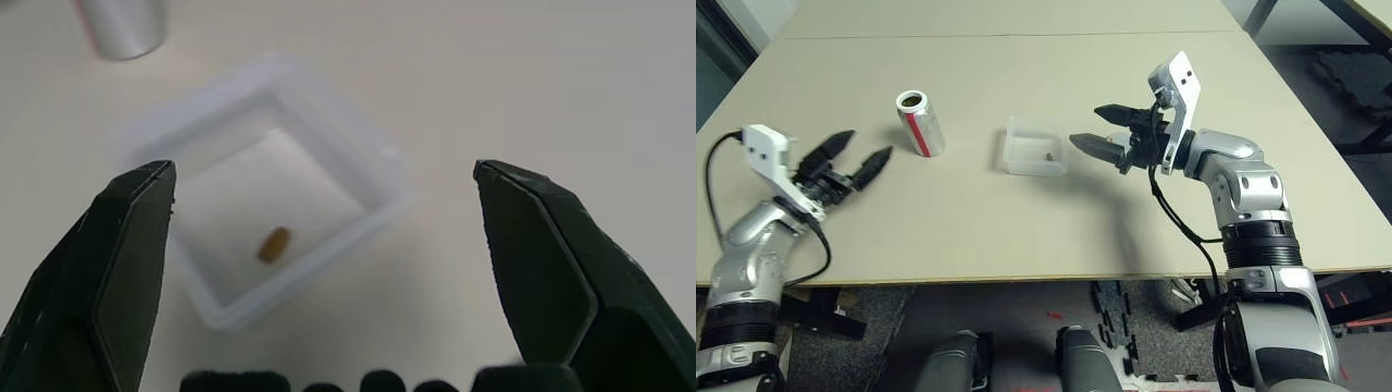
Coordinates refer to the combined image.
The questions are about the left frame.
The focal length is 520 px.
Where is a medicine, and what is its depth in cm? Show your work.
Pixel: (274, 245)
Endpoints: (264, 261), (285, 228)
Apparent size = √((285 − 264)² + (261 − 228)²) = 39 px
Real size ≈ 1.9 cm
Distance from the camera = focal length × real size ÷ apparent size = 520 × 1.9 ÷ 39 = 25.3 cm
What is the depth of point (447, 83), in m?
0.307
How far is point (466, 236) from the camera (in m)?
0.233
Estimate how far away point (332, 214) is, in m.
0.258
